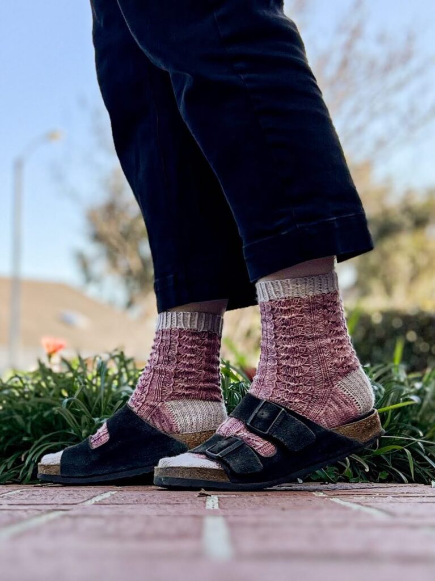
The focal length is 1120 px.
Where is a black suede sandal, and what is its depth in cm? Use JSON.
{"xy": [288, 456], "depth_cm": 119.3}
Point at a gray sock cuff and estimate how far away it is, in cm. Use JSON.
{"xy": [296, 287], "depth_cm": 118.7}
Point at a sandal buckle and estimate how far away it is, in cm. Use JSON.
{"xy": [271, 422], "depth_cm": 119.7}
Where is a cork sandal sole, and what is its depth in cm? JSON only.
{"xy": [223, 483], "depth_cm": 117.8}
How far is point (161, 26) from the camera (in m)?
1.218
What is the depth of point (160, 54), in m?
1.224
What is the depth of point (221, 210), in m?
1.321
